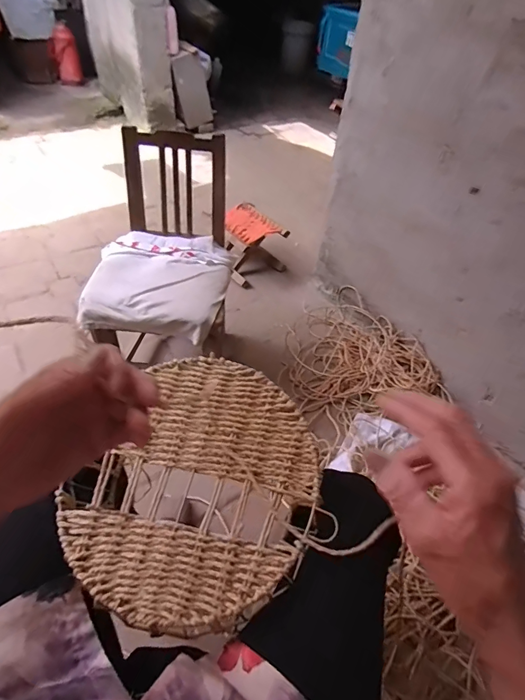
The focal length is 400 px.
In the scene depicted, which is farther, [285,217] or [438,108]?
[285,217]

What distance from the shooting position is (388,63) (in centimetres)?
99.7

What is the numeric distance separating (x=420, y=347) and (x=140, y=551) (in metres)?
1.083

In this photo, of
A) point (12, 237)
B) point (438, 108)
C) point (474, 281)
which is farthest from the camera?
point (12, 237)

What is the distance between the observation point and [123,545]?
16.45 inches

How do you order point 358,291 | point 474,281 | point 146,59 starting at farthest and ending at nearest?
1. point 146,59
2. point 358,291
3. point 474,281

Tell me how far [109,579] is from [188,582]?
78 millimetres

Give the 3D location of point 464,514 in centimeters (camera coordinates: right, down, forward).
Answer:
(11.2, 9.1, 22.0)

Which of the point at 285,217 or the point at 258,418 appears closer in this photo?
the point at 258,418

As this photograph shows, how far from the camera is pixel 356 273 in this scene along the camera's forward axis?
1.396 metres

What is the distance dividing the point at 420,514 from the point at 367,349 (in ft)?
3.781

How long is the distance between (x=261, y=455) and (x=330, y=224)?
44.28 inches

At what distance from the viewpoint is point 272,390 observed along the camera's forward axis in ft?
1.661

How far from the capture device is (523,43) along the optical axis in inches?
29.37

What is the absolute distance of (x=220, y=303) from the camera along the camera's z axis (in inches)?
39.75

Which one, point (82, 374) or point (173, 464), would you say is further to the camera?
point (173, 464)

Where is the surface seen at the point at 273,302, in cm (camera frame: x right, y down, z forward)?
(4.5, -19.2, 159.7)

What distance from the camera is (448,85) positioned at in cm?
88.7

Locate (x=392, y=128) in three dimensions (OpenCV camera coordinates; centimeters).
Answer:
(34.2, -58.1, 104.5)

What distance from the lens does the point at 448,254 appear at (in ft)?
3.456

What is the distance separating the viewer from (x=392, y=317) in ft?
4.380

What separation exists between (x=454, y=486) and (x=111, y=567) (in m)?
0.349

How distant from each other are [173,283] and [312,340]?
1.828ft
